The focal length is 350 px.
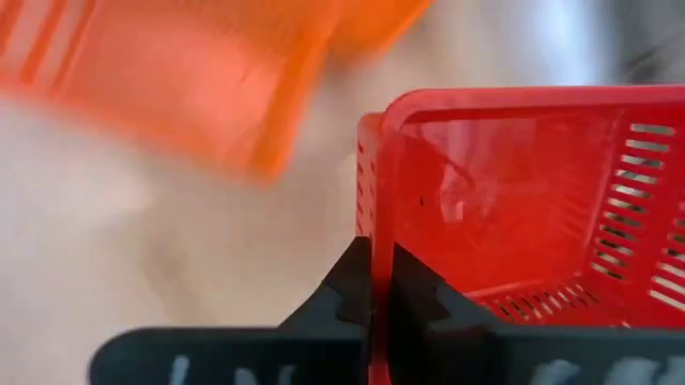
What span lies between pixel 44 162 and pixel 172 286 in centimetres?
11.1

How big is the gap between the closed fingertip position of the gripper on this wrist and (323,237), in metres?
0.170

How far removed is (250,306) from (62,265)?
0.401 feet

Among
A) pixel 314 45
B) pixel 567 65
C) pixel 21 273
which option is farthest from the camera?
pixel 567 65

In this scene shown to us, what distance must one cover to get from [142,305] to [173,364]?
236mm

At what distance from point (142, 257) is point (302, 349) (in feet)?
0.780

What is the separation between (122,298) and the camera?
0.745ft

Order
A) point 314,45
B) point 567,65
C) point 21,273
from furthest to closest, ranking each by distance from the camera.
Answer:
1. point 567,65
2. point 314,45
3. point 21,273

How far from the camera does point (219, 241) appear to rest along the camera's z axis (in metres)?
0.250

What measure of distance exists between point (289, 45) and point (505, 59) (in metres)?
0.214

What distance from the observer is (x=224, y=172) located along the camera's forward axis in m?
0.250

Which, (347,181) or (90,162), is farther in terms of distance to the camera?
(347,181)

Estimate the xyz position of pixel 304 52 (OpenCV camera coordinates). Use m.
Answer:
(-0.028, -0.111, 0.271)

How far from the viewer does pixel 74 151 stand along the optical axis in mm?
218

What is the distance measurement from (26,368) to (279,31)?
278 mm

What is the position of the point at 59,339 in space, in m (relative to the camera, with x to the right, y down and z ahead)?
(-0.176, 0.091, 0.215)

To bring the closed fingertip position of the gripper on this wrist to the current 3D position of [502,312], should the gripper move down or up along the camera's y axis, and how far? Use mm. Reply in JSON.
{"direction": "down", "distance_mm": 39}

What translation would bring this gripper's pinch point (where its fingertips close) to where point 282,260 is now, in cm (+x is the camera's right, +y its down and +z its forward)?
(-5.5, 3.2, 15.6)

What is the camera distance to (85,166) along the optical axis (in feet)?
0.721

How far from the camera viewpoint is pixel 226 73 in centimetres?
25.0

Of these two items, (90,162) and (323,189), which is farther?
(323,189)

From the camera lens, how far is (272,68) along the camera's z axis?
0.263 metres

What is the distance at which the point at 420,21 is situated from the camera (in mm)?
307

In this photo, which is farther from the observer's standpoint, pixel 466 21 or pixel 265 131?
pixel 466 21

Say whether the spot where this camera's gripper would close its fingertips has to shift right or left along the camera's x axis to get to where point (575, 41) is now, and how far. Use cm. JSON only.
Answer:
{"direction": "right", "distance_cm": 24.1}

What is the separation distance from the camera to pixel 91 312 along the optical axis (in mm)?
221

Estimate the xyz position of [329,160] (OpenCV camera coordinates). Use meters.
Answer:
(-0.009, -0.027, 0.279)
